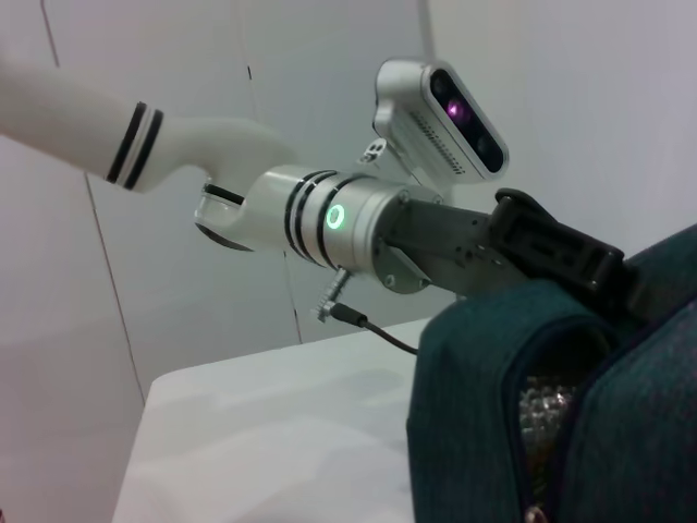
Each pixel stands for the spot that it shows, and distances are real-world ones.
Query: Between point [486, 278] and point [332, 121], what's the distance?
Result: 1233mm or so.
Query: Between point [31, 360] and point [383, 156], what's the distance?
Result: 1402mm or so.
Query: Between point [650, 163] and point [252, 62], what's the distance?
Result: 933mm or so.
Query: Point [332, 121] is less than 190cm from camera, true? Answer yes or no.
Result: Yes.
